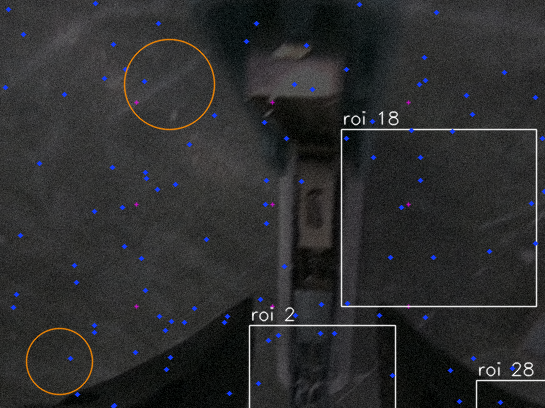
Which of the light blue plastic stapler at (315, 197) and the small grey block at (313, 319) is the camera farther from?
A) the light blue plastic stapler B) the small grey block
B
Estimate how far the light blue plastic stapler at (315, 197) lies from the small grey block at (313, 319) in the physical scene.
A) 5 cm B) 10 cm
A
